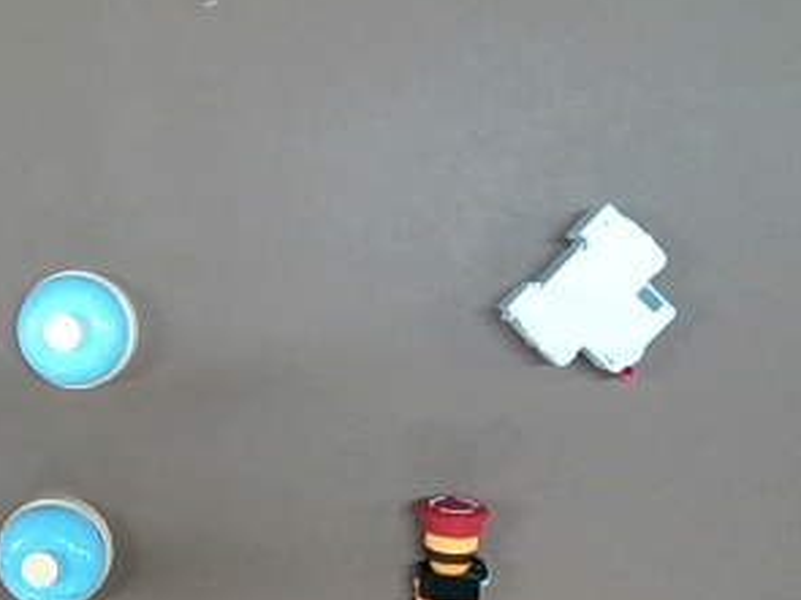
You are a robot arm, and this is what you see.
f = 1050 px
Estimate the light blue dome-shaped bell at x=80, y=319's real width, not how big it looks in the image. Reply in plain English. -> The width across the light blue dome-shaped bell at x=80, y=319 works out to 6.1 cm.
